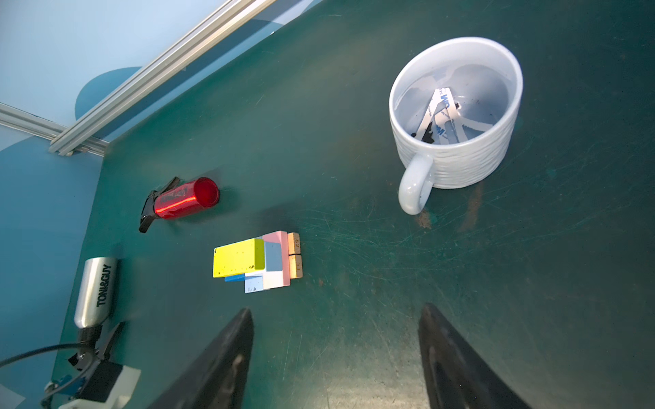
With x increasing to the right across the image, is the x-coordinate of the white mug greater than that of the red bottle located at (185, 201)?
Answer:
yes
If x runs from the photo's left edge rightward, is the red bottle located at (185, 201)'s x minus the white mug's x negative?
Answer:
yes
